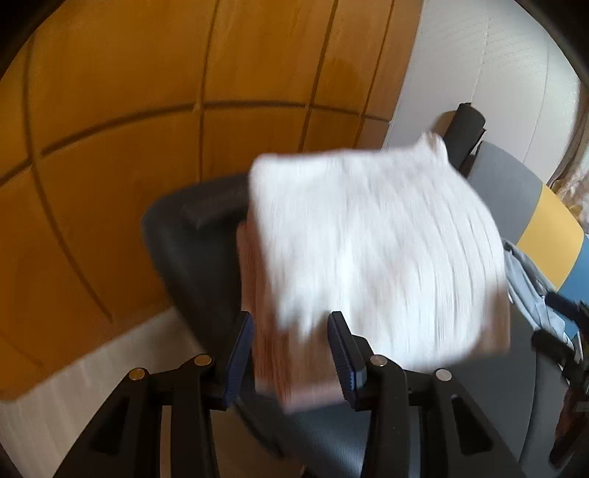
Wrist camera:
[request] Distance of point x=372, y=76 from the lens?
[reply] The depth is 69.6 centimetres.
[request] Looking at this photo, what's the depth of point x=207, y=282?
[reply] It's roughly 28.3 centimetres from the lens.
[request] How do point x=170, y=84 and point x=142, y=311 compare, which is closer to the camera?
[reply] It looks like point x=170, y=84 is nearer.
